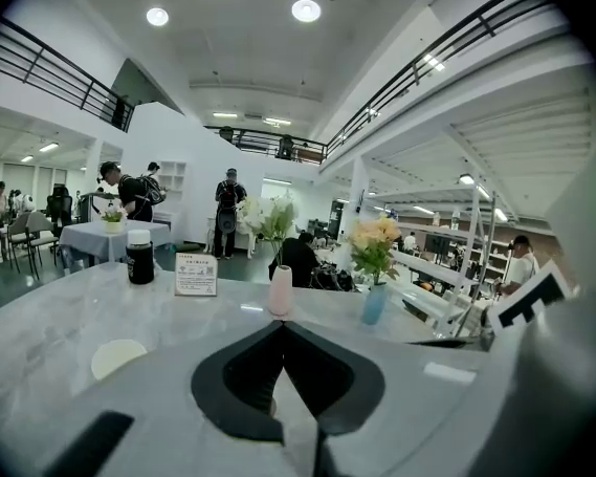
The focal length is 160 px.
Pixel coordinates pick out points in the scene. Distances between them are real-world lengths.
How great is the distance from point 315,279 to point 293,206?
2.02 metres

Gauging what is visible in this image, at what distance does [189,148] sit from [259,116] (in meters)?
4.43

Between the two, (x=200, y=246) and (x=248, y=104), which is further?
(x=248, y=104)

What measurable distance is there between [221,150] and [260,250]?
2.62m

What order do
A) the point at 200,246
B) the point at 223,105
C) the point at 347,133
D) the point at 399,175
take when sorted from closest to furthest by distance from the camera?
the point at 200,246 < the point at 399,175 < the point at 347,133 < the point at 223,105

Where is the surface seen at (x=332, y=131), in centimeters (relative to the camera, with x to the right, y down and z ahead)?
(139.4, -413.4, 549.1)

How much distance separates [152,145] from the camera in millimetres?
2436

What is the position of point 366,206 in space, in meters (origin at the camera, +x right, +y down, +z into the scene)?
(1.280, -0.611, 2.864)

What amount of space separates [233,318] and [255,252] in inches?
142.19

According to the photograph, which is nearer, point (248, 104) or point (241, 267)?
point (241, 267)

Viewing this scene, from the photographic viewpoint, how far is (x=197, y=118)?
4848 millimetres

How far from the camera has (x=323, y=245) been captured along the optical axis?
15.911 feet

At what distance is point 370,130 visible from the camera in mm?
2332

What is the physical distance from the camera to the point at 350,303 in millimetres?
514

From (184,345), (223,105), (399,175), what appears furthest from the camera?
(223,105)

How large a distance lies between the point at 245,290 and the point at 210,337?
22.2 centimetres

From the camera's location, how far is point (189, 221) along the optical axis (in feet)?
9.74

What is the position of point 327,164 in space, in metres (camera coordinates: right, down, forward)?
(0.890, -2.207, 4.476)

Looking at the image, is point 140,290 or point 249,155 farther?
point 249,155

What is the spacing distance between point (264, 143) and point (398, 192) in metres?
4.36

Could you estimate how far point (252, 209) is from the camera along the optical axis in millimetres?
339

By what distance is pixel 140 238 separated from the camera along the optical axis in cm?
33.6

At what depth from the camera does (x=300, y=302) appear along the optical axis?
1.548 feet
